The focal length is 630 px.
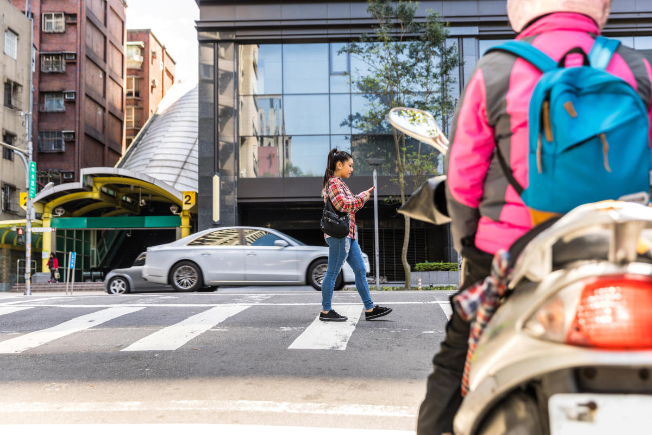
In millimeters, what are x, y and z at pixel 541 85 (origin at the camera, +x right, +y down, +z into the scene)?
(580, -355, 1688)

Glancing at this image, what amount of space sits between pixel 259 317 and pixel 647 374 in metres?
6.30

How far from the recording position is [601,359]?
4.38 ft

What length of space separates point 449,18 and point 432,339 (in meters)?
23.3

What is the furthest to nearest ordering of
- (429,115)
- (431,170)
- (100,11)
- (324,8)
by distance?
(100,11)
(324,8)
(431,170)
(429,115)

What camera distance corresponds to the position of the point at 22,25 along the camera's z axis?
4141cm

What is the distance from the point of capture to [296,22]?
26.8 meters

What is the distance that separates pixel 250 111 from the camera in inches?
1067

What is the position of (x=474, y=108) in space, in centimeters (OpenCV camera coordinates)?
(47, -35, 201)

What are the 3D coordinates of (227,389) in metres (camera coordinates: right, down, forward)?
(-0.66, 1.15, 4.22)

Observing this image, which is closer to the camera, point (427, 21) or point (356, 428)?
point (356, 428)

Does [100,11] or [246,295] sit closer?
[246,295]

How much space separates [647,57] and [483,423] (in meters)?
1.30

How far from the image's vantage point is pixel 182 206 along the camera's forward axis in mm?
30141

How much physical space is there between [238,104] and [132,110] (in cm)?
3283

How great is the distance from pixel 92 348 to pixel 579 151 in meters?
5.18

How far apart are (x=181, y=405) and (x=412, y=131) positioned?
7.59ft

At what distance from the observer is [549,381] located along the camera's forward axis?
1.43 meters

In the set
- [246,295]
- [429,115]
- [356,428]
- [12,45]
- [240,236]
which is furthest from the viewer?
[12,45]

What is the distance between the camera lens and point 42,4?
4519 centimetres

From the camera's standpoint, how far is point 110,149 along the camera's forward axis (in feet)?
165

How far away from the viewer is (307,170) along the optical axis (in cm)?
2672

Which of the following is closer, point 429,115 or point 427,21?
point 429,115
